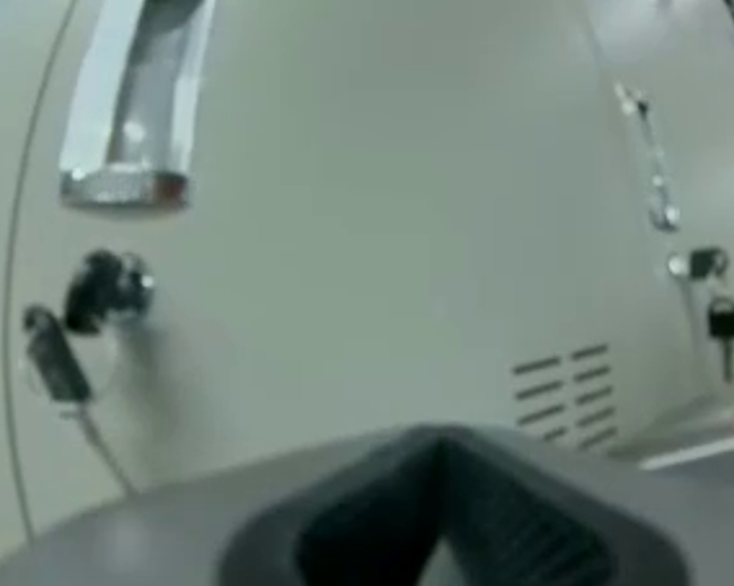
Quick one: depth of the point at (717, 223)? Report lengths in cm. 24.8 cm
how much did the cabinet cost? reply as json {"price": null, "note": "can't tell from the photo"}
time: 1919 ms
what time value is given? the time given is 1919 ms.
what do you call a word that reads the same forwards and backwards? it's called a palindrome.
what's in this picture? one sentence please a close-up, slightly blurry view of light-coloured metal cabinet or locker doors with shiny handles, keys hanging from the locks and some vent slots, with a dark gripper at the bottom.
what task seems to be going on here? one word unclear
